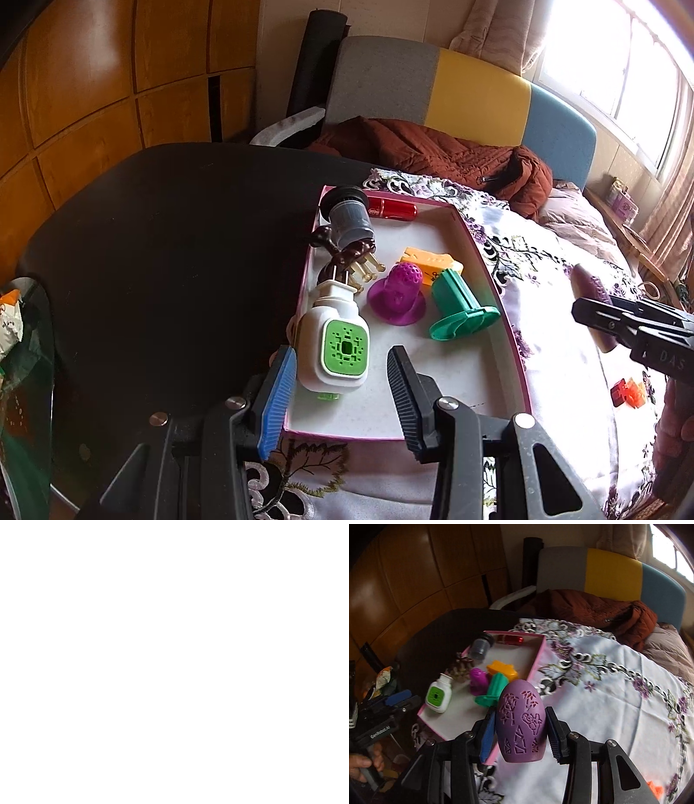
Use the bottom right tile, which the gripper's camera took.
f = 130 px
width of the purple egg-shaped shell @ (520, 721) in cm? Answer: 4.0
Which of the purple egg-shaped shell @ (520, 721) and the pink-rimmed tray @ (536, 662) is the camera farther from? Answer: pink-rimmed tray
